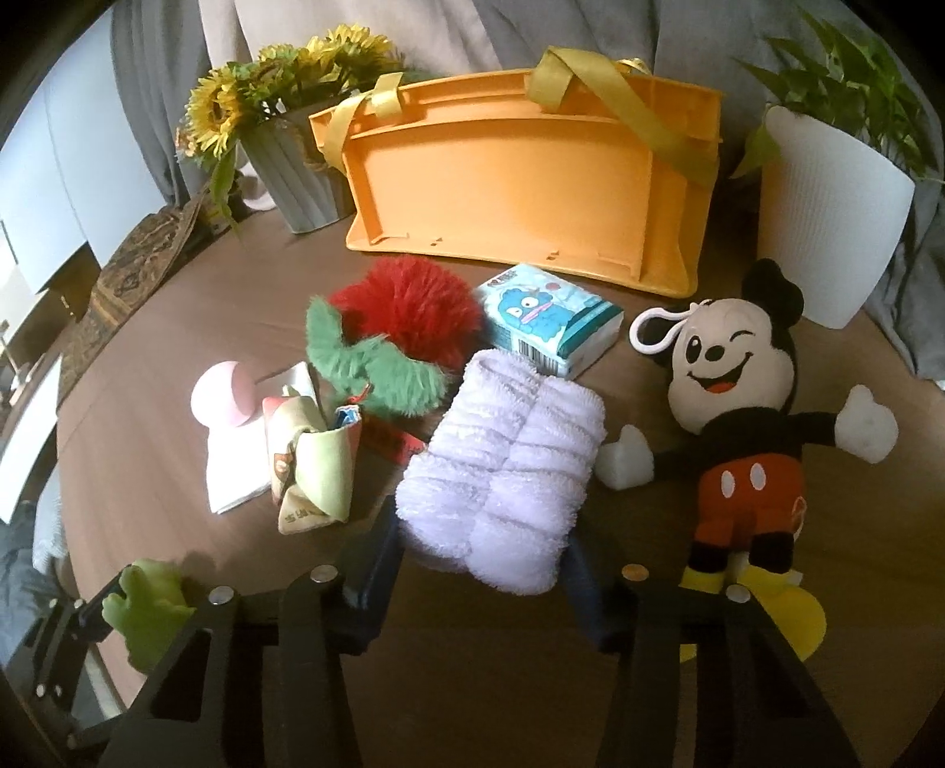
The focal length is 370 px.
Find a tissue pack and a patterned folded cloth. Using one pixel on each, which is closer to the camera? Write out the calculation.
Tissue pack: pixel (550, 319), depth ≈ 16.7 cm
Patterned folded cloth: pixel (313, 467), depth ≈ 12.5 cm
Comparison: 12.5 < 16.7
Closer to the camera: patterned folded cloth
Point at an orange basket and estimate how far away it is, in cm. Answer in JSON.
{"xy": [532, 178], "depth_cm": 19.1}
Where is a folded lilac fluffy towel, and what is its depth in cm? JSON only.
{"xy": [508, 461], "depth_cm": 10.7}
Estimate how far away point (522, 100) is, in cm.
14.7
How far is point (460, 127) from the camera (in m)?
0.18
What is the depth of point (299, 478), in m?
0.13
